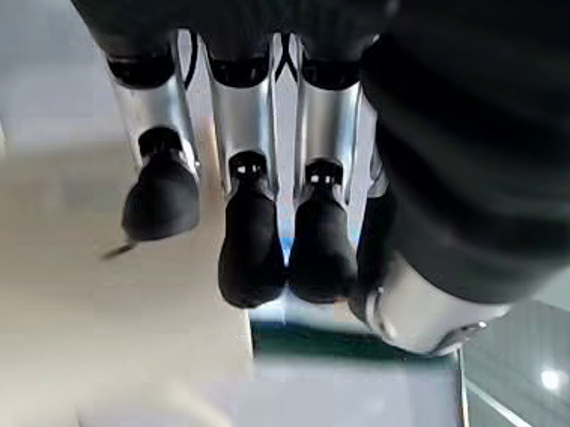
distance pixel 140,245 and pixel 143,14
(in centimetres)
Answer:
9.2 centimetres
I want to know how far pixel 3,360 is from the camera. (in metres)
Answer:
0.145 metres
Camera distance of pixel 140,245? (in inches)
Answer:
6.3 inches
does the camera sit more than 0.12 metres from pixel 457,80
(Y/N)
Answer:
N
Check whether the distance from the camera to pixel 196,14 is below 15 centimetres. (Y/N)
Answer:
Y
